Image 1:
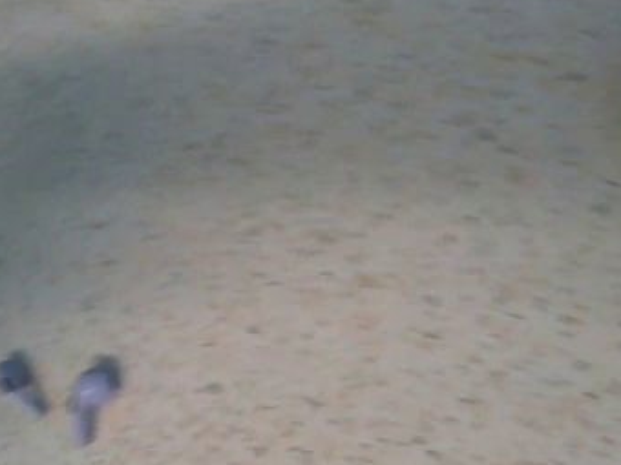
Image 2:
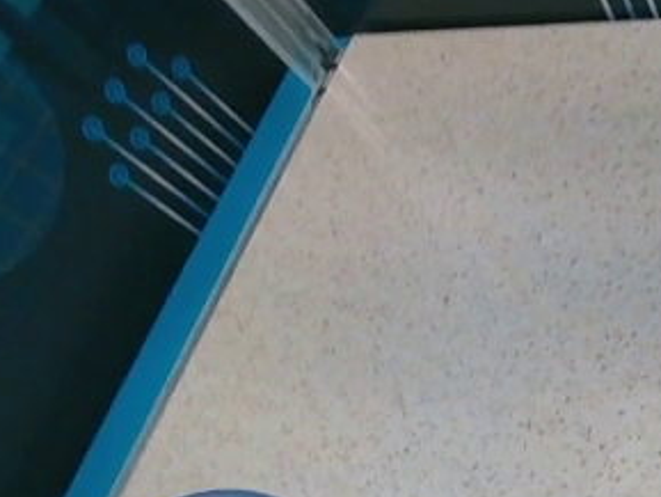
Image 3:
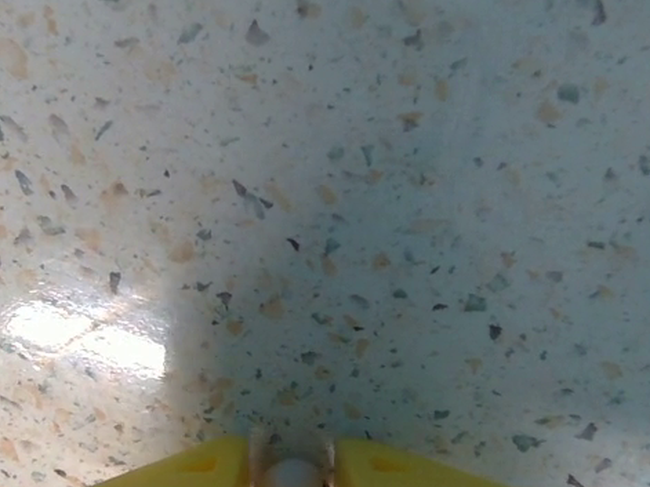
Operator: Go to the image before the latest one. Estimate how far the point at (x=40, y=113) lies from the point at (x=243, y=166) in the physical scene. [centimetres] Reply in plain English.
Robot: The point at (x=40, y=113) lies at a distance from the point at (x=243, y=166) of about 19.2 cm.
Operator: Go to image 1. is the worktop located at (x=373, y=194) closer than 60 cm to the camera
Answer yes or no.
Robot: yes
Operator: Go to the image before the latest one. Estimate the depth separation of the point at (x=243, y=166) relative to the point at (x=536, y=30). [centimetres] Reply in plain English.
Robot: Taking the point at (x=536, y=30) as the reference, the point at (x=243, y=166) is farther away by 14.8 cm.
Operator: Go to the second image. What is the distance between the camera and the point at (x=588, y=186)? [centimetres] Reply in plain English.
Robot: The distance from the camera to the point at (x=588, y=186) is 59.9 cm.
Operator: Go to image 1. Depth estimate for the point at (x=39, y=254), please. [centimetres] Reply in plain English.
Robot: Relative to the camera, the point at (x=39, y=254) sits at a depth of 30.8 cm.
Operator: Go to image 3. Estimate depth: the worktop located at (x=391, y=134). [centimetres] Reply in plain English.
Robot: The camera sees the worktop located at (x=391, y=134) at a depth of 7.7 cm.
